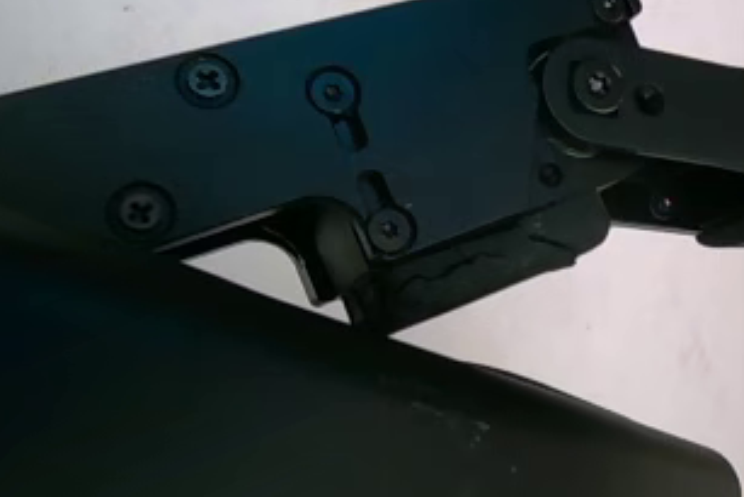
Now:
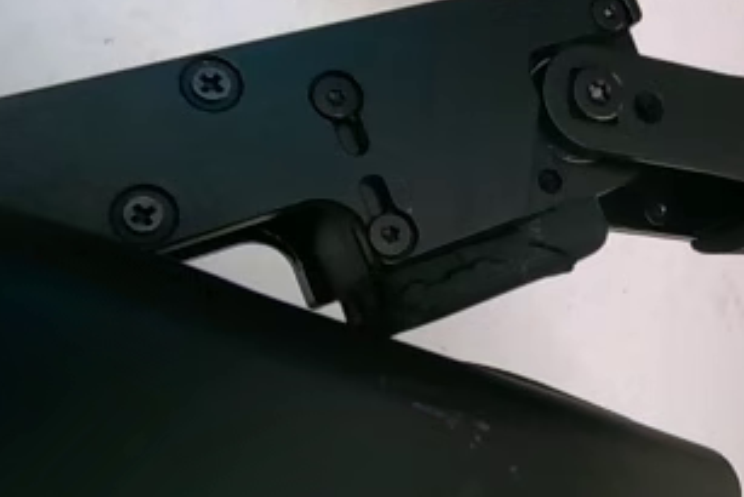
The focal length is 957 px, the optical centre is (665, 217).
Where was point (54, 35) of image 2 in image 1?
out of view
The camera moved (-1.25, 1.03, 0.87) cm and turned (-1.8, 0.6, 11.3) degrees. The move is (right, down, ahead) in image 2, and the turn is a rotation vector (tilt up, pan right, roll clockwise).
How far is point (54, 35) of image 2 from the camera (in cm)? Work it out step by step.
In image 1: out of view, so can't triangulate
Depth by eye ≈ 21.3 cm
